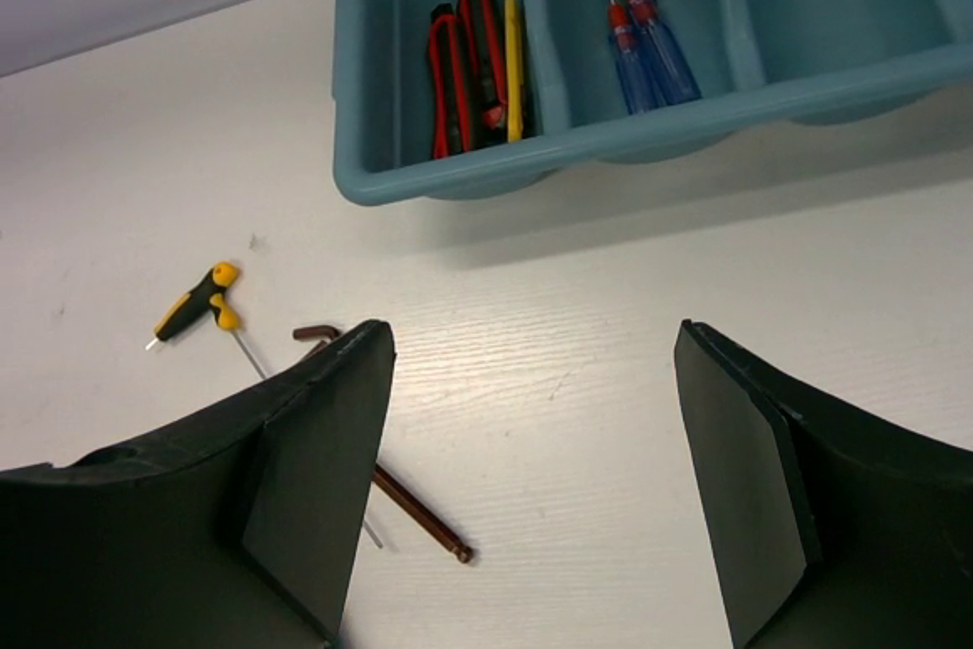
Question: Measuring how far the blue screwdriver located at (673, 74) is from the yellow-black T-handle located at (207, 297), with the tape's end hooked on the blue screwdriver located at (673, 74), which way does the tape run across the photo: right or left?
Answer: left

Question: From the camera's perspective, if the gripper moves sideways to knock the blue screwdriver located at (673, 74) aside, is the gripper side closest to the blue screwdriver located at (673, 74) its left or right?
Answer: right

